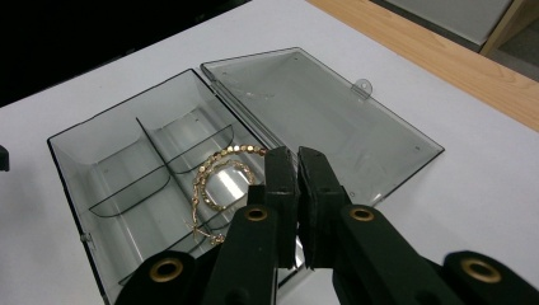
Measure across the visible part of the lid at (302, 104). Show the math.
Real size ≈ 18.5 cm
Edge pixels: (232, 59), (410, 174)
Apparent size = √((410 − 232)² + (174 − 59)²) = 212 px
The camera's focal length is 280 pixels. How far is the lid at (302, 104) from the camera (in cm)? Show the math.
Distance = focal length × real size / apparent size = 280 × 18.5 / 212 = 24.4 cm
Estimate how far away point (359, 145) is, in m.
0.227
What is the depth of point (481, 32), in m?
1.115
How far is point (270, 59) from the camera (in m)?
0.291
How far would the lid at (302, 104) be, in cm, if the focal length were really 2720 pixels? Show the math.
Distance = focal length × real size / apparent size = 2720 × 18.5 / 212 = 237.4 cm
